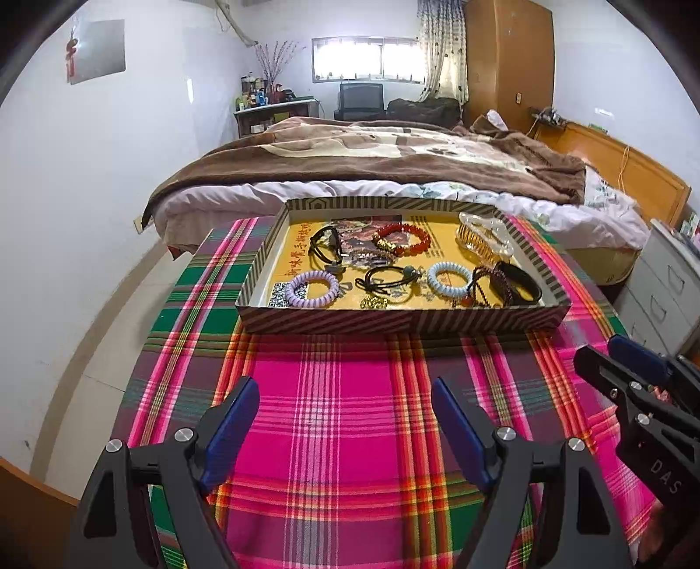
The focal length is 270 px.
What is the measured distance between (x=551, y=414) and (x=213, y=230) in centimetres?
50.3

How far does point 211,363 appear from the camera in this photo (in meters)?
0.21

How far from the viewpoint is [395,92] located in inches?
80.16

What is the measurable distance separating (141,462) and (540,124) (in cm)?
252.1

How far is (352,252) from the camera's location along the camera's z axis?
317 millimetres

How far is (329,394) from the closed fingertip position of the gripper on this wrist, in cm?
7.1

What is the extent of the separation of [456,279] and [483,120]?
201.9 cm

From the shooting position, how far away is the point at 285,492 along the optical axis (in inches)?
5.51

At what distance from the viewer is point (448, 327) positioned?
22.3 centimetres

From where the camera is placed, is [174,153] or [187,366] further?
[174,153]

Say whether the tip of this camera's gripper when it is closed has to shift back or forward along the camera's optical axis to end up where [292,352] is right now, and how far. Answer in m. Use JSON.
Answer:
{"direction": "forward", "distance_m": 0.092}

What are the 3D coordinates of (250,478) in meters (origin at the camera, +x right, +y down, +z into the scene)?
(-0.065, 0.115, 0.145)

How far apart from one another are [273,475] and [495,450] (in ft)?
0.47

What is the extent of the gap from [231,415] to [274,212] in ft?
2.12

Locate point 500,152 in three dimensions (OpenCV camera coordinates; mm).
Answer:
(906, -903, 1204)

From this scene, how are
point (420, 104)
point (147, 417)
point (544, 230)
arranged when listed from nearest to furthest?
point (147, 417), point (544, 230), point (420, 104)

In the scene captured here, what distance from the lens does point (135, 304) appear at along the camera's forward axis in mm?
1022

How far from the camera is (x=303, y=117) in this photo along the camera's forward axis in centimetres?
159.4

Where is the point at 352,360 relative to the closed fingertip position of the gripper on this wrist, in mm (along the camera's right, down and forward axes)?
(5, 9, 86)

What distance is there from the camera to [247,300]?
237 mm

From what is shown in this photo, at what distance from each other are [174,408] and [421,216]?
397 millimetres

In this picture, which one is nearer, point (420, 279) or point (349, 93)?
point (420, 279)

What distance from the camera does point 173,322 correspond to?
0.816ft

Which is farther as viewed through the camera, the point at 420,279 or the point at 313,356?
the point at 420,279

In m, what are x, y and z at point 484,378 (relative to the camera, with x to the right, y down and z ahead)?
(0.113, 0.060, 0.196)

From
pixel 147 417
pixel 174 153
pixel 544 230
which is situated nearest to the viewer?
pixel 147 417

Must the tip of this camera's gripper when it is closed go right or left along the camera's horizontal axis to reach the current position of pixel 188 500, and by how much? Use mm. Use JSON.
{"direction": "left", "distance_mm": 38}
